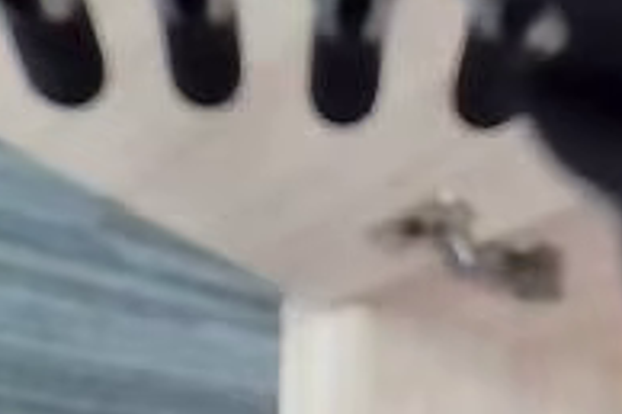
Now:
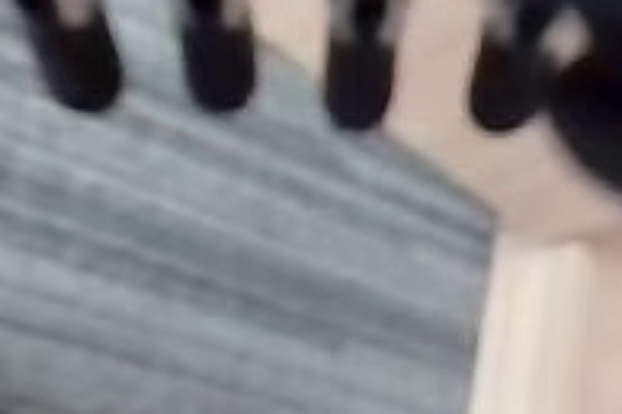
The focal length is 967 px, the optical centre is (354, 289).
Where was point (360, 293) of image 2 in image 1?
[152, 381]
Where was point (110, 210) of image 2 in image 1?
out of view
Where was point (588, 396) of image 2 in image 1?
out of view
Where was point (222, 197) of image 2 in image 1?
out of view
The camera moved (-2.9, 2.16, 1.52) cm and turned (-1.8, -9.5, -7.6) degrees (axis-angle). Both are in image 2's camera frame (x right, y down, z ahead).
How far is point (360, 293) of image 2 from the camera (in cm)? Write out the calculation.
In image 1: (152, 381)
Lens distortion: small
Without the rotation = (152, 381) rotated by (1.8, 9.5, 7.6) degrees = (307, 332)
Parallax in x = 307 - 360 = -53 px
Pixels from centre = 307 - 354 = -47 px
Depth = (focal length · move right - pixels from centre · move ahead) / parallax = (967 · (-2.9) - (-47) · 1.52) / (-53) = (-2804.3 - (-71.44)) / (-53) = -2732.86 / (-53) = 51.6 cm
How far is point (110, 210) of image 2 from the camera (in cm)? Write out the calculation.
In image 1: out of view, so can't triangulate
Estimated depth ≈ 44.9 cm
